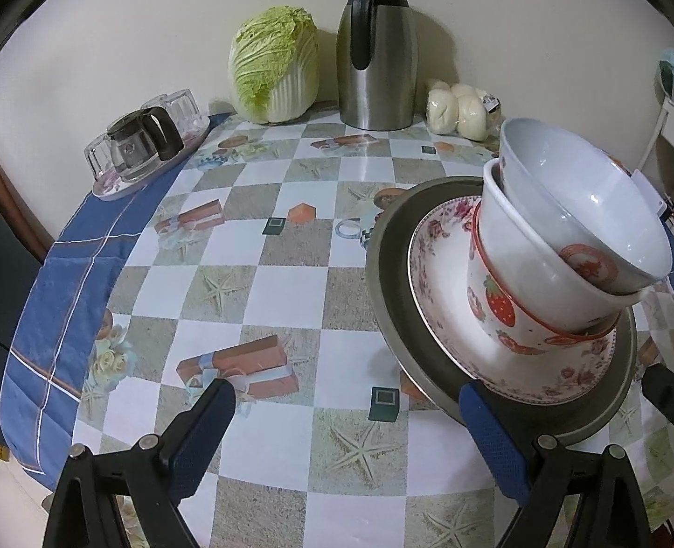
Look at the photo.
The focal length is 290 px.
| the checked tablecloth @ x=272, y=285 to the steel jug @ x=377, y=61 dist | 34.6 cm |
| the strawberry-patterned bowl @ x=501, y=308 distance to camera | 13.0 cm |
| the spot at pixel x=347, y=120 depth (from camera) | 42.5 cm |
| d(the strawberry-patterned bowl @ x=501, y=308, the spot at pixel x=225, y=473) | 20.6 cm |
| depth at the cabbage @ x=274, y=66 | 33.3 cm |
| the steel jug @ x=377, y=61 depth estimate | 32.6 cm |
